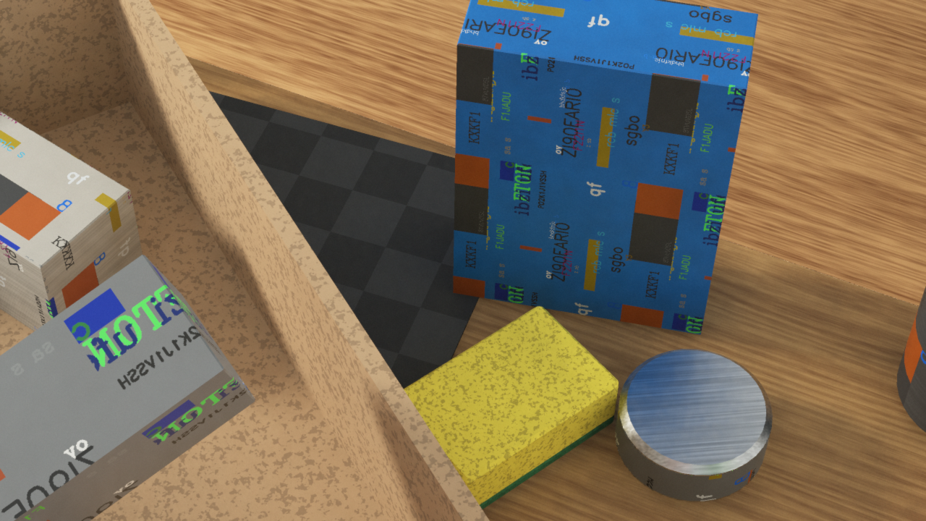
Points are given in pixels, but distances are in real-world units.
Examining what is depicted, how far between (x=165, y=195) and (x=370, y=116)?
1018 millimetres

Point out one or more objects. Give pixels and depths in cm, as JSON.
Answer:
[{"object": "sponge", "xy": [515, 403], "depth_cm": 100.7}, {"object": "can", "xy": [693, 425], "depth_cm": 100.6}]

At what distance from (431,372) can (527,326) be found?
0.063 meters

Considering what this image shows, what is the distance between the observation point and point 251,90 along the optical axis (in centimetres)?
121.4

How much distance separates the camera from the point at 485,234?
1.056m

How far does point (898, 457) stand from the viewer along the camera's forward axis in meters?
1.036

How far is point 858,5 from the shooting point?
90.08 inches

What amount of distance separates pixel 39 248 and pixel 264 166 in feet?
0.628

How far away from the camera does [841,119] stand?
2.163 m

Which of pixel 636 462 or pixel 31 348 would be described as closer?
pixel 31 348

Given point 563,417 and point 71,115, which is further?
point 71,115

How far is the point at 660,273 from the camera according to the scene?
1051mm

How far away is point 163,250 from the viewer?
1.119 m

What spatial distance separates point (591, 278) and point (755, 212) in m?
1.035

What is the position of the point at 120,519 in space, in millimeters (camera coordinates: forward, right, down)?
(997, -186, 141)

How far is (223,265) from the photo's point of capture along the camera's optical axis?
1.112m

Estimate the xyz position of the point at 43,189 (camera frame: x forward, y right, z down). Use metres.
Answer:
(1.048, -0.240, -0.041)

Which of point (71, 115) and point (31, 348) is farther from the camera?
point (71, 115)
